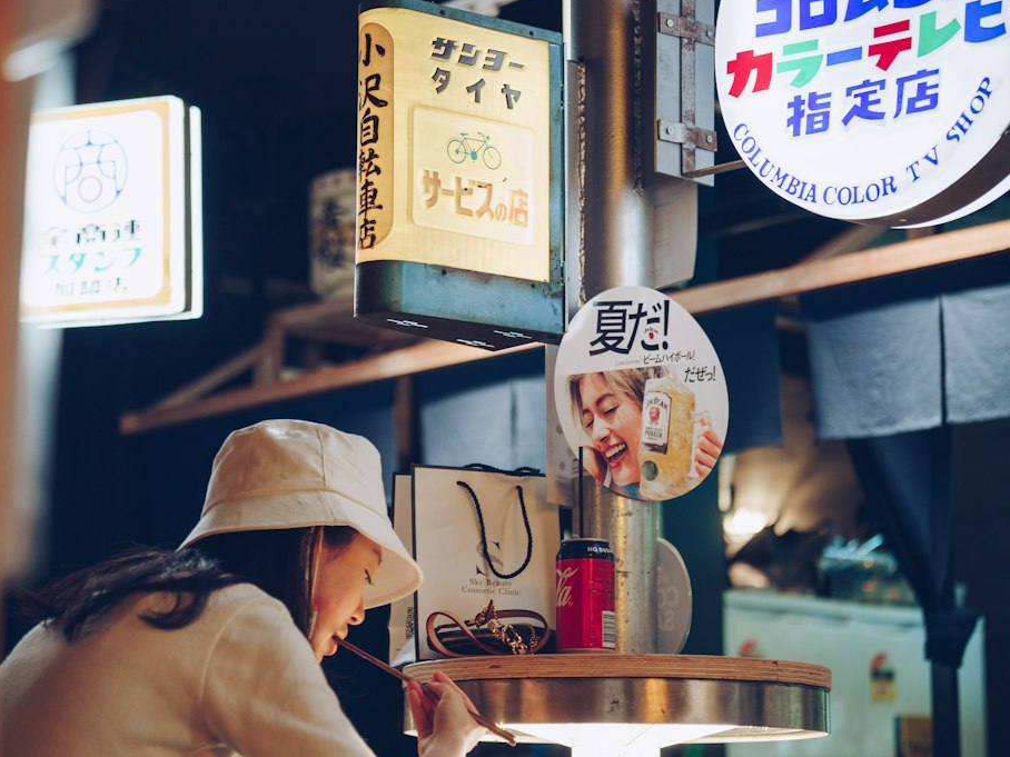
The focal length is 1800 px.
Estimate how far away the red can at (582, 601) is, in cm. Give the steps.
Endpoints: (586, 538), (585, 650)
True span: about 19.9 cm
Span in pixels = sqrt((586 - 585)^2 + (650 - 538)^2) = 112 px
Depth = focal length * true span / span in pixels = 1800 * 19.9 / 112 = 319.8 cm
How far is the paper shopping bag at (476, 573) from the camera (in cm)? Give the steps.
Endpoints: (487, 470), (488, 655)
True span: about 35.9 cm
Span in pixels = sqrt((488 - 487)^2 + (655 - 470)^2) = 185 px
Depth = focal length * true span / span in pixels = 1800 * 35.9 / 185 = 349.3 cm
